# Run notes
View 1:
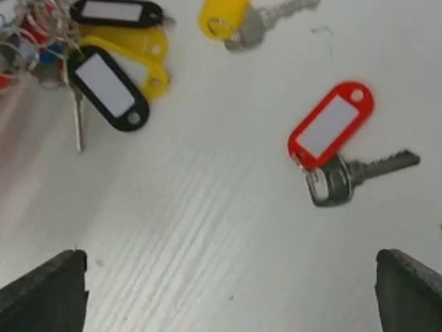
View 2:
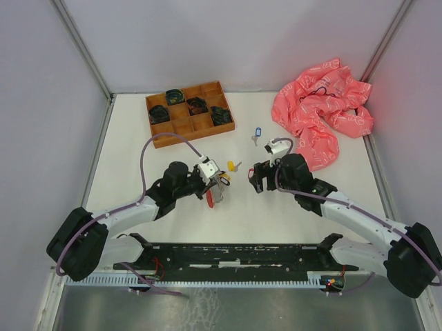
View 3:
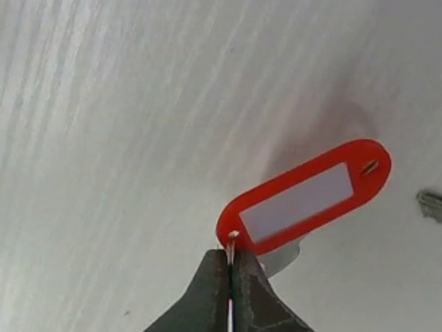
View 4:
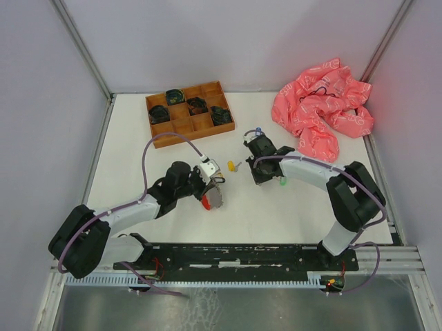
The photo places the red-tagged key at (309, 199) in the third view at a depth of 0.14 meters.
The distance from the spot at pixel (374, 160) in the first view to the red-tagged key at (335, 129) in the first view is 0.02 meters.
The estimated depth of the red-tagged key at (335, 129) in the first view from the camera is 0.26 meters.
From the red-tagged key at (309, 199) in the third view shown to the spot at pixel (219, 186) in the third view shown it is 0.03 meters.
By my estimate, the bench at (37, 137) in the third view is 0.17 meters from the camera.
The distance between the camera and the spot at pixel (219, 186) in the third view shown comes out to 0.17 meters.
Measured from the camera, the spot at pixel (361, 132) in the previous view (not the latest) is 0.16 meters away.
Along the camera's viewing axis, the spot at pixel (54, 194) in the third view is 0.17 meters out.
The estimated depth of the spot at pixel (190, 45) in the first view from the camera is 0.29 meters.
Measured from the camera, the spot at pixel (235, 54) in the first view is 0.29 meters away.
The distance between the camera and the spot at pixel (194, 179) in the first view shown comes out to 0.28 meters.
